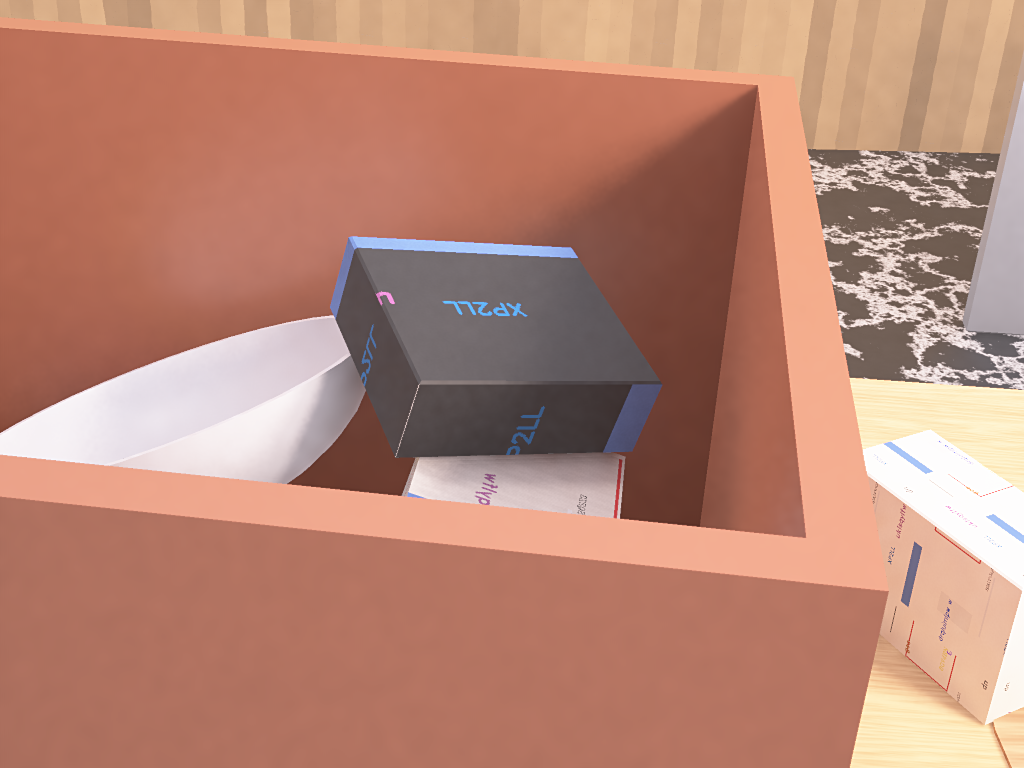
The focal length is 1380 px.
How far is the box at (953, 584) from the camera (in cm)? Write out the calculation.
Physical span ~ 11.2 cm
Edges: (940, 437), (965, 707)
Span in the image = sqrt((965 - 940)**2 + (707 - 437)**2) = 271 px
Distance from the camera = focal length * physical span / span in the image = 1380 * 11.2 / 271 = 57.0 cm
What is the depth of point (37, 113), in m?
0.526
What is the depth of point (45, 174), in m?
0.538
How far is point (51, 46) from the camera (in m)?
0.512
